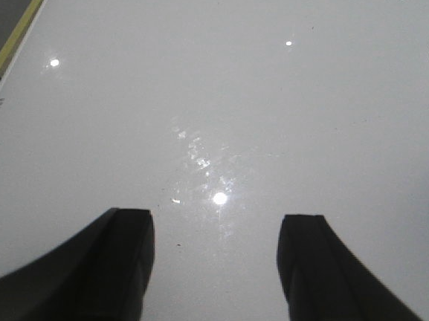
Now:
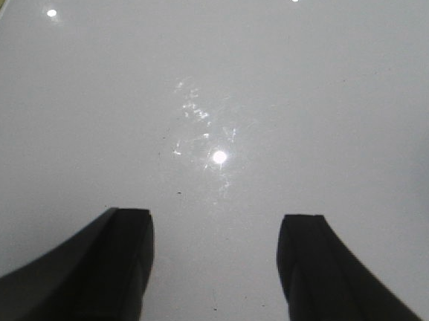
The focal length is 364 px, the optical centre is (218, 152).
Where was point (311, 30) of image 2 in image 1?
[302, 82]
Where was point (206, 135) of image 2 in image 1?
[204, 185]
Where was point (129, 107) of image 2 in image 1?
[130, 159]
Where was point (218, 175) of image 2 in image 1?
[217, 226]
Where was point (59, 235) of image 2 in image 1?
hidden
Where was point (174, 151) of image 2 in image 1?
[173, 202]
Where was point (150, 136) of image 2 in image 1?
[150, 187]
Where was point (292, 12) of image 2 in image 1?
[283, 65]
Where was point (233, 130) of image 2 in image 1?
[231, 179]
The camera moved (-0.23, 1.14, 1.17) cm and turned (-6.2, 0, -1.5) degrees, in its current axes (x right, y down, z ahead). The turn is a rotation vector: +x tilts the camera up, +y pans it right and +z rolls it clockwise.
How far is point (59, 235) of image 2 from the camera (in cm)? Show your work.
In image 1: hidden, so can't triangulate
Depth ≈ 35.1 cm
